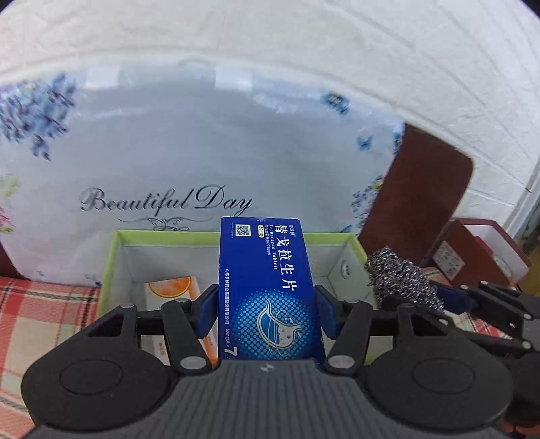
Tell me: the spot at 426,53 or the spot at 123,46, which is nearer the camera? the spot at 123,46
Tell me: the spot at 344,104 or the spot at 79,134, which is nearer the camera? the spot at 79,134
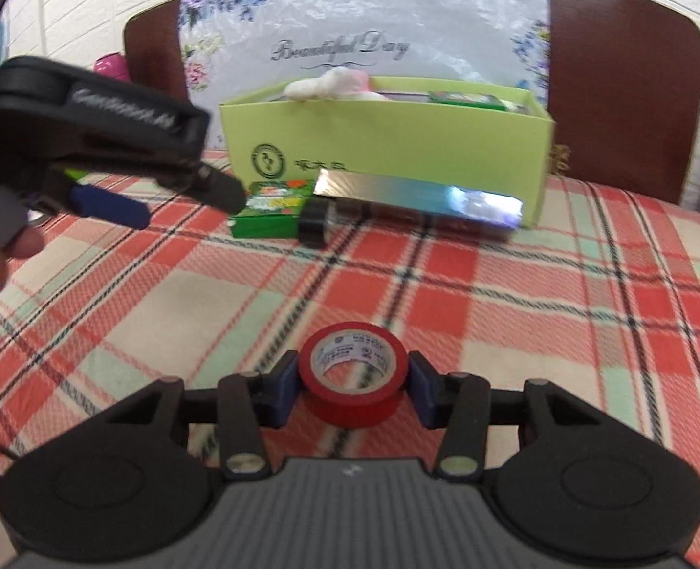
Tell me: the spot at 533,168 or the spot at 417,21, which is nearer the camera? the spot at 533,168
Tell me: the spot at 261,209 or the spot at 475,432, which is nearer the camera? the spot at 475,432
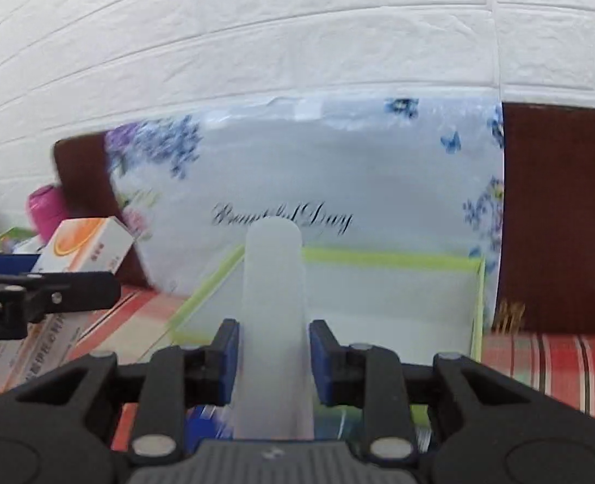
Tell me: the spot at 137,348 or the spot at 170,268, which is nearer the camera? the spot at 137,348
Tell me: the spot at 393,426 or the spot at 515,246, which is nearer the camera? the spot at 393,426
